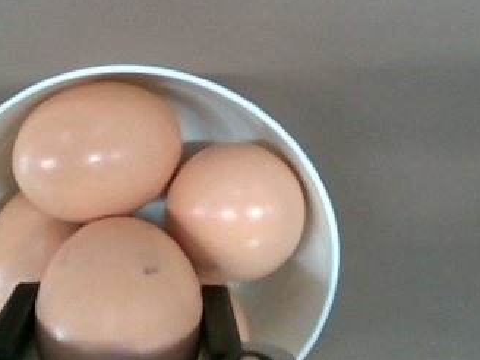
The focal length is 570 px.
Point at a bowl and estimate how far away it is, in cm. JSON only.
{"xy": [290, 302], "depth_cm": 18.8}
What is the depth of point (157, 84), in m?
0.184
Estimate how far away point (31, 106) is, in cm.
17.1
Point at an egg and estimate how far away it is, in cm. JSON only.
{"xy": [97, 148], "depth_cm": 16.1}
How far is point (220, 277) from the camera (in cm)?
17.0
